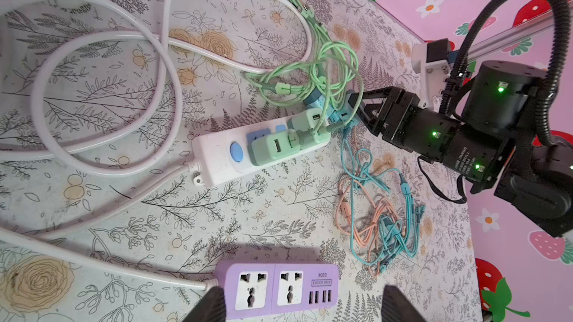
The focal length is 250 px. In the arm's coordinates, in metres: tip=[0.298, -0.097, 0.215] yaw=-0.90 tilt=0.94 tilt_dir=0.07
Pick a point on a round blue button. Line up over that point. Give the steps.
Round blue button: at (235, 149)
Going straight down, the gripper lands at: (184, 252)
Gap right in the picture ≈ 0.031 m
Gap up in the picture ≈ 0.098 m
Picture right, in the arm's axes = (cos(yaw), sin(yaw)) = (cos(-0.90), sin(-0.90)) = (0.622, -0.783)
Picture up, in the arm's axes = (-sin(yaw), cos(yaw)) = (0.783, 0.622)
Move = gap right * picture right + gap up * picture up = 0.031 * (0.622, -0.783) + 0.098 * (0.783, 0.622) = (0.096, 0.037) m
New position = tip + move = (0.298, -0.097) + (0.096, 0.037) = (0.394, -0.060) m
Distance to move = sqrt(0.096^2 + 0.037^2) = 0.103 m
Already lined up (within 0.02 m)? 0.103 >= 0.02, so no
